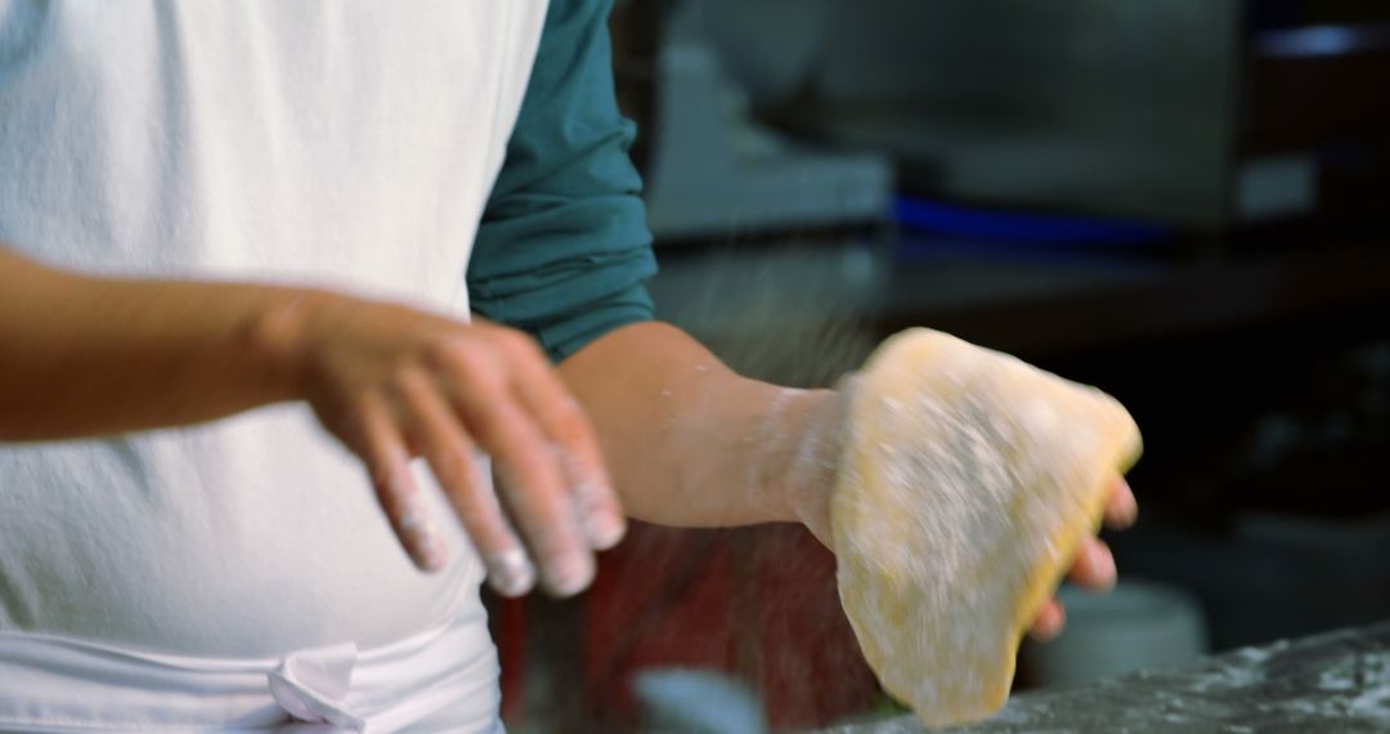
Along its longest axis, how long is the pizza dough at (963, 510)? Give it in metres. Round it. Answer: 0.2 metres
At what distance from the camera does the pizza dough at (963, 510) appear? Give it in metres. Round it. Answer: 1.2 metres
